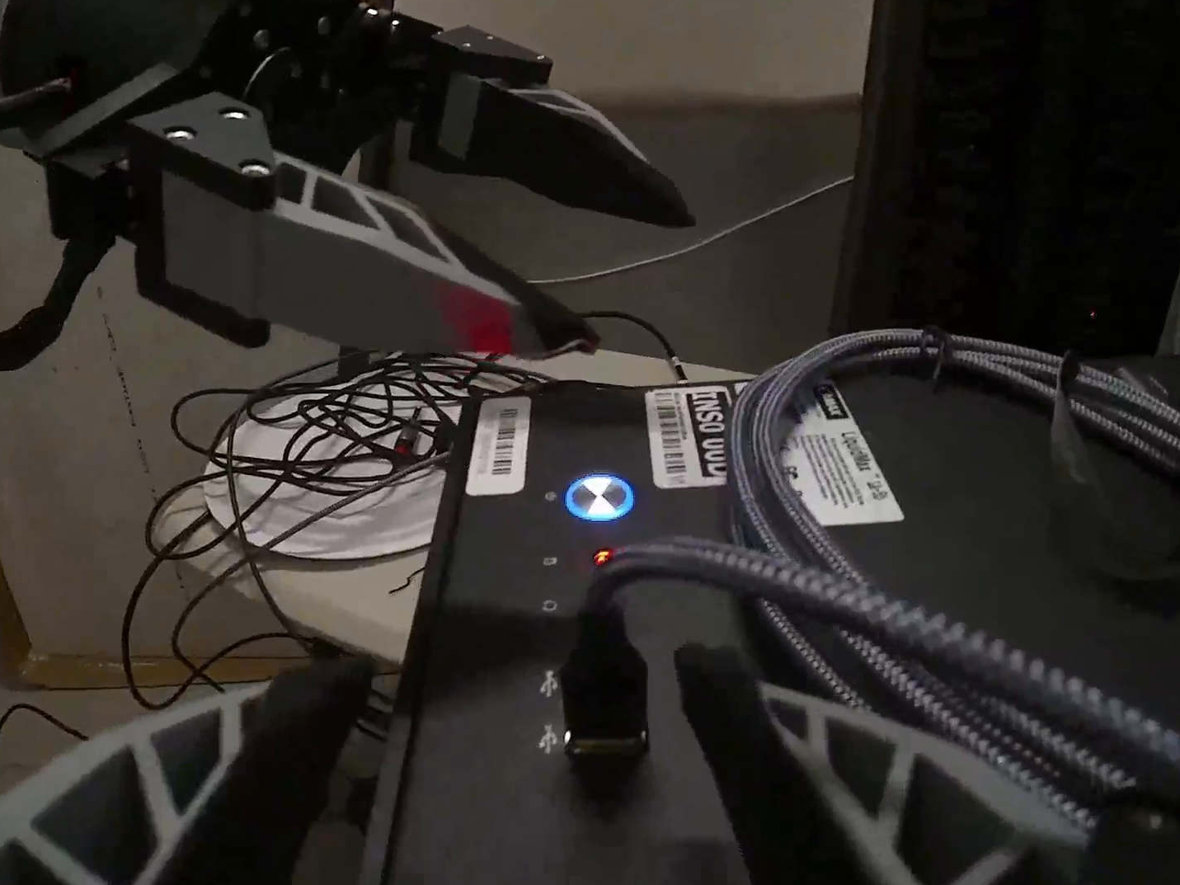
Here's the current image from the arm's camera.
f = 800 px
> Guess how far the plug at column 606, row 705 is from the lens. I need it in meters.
0.152 m.
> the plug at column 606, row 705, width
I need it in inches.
0.7 in.
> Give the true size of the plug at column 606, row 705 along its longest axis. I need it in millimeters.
28 mm.
